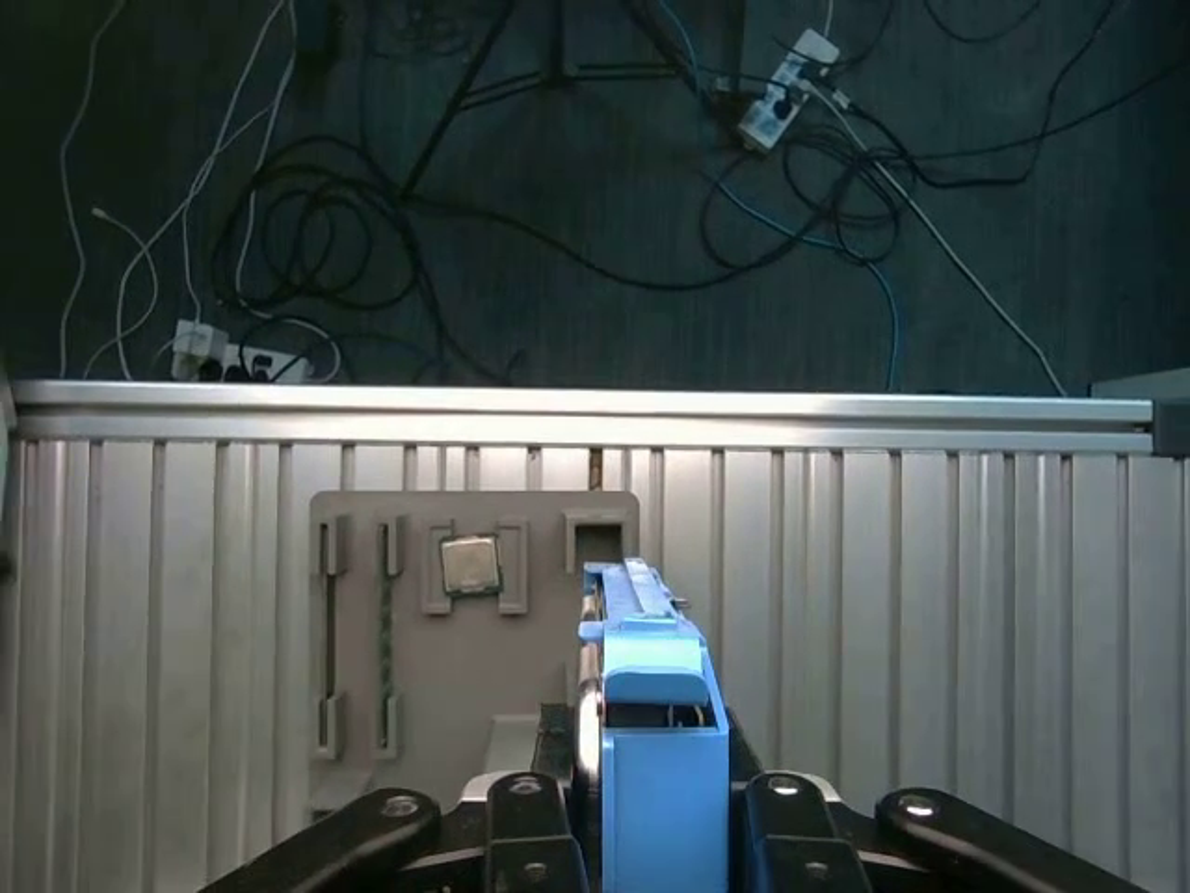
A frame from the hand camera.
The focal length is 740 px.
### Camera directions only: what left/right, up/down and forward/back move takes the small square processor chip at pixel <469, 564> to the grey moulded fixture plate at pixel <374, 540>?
59 millimetres to the left, 15 millimetres up, 1 millimetre forward

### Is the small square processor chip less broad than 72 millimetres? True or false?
True

